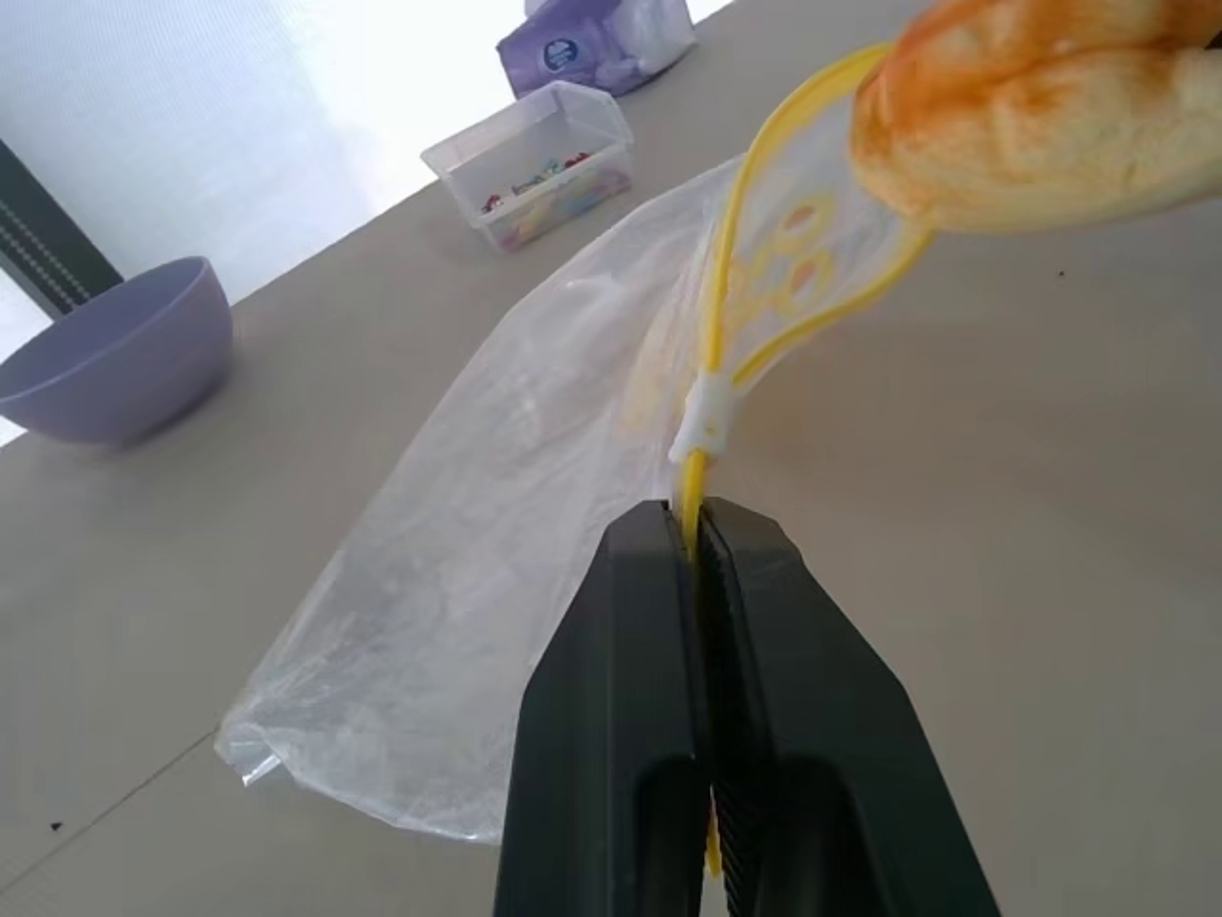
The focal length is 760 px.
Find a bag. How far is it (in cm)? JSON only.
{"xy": [319, 705], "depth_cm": 19.1}
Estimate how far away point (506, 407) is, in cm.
24.8
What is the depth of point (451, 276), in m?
0.402
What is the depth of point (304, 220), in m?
0.735
